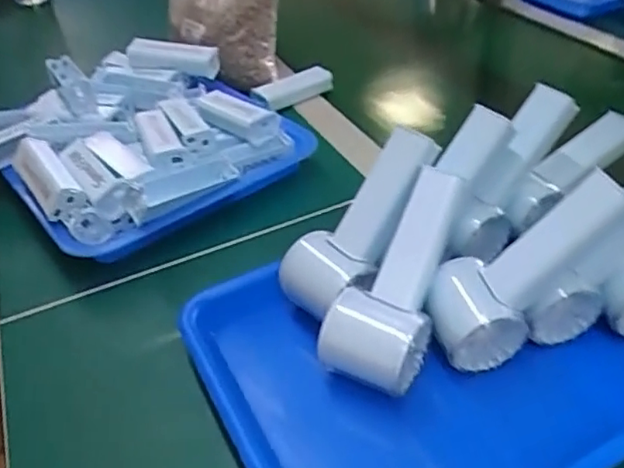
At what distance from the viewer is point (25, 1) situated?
1.238m

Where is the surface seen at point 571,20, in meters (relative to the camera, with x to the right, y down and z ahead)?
(0.437, -0.359, 0.988)

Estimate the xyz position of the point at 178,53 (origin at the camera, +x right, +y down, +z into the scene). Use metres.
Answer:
(-0.158, -0.215, 0.711)

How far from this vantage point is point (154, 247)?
0.516 meters

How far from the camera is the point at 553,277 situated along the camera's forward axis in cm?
36.8

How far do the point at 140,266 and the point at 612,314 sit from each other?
1.203ft

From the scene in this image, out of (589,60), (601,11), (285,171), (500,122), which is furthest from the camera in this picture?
(589,60)

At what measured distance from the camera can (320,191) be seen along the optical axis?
21.99 inches

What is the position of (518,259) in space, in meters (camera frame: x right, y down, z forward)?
(0.132, 0.016, 0.378)

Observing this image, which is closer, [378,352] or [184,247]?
[378,352]

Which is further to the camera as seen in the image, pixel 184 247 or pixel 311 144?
pixel 311 144

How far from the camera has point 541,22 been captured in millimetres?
1003

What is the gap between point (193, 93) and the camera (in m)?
0.688

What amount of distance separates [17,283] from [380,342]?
43.3 cm

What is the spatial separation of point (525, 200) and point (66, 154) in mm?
415

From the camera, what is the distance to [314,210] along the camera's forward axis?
554 mm

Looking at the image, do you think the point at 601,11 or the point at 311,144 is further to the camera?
the point at 601,11

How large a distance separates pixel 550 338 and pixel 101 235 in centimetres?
37.3

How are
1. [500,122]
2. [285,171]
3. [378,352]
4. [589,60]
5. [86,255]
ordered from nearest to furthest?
1. [378,352]
2. [500,122]
3. [86,255]
4. [285,171]
5. [589,60]

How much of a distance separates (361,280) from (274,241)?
0.154 metres

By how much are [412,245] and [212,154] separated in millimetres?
266

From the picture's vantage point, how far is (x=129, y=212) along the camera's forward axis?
51.1 centimetres

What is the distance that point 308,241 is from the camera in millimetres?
437
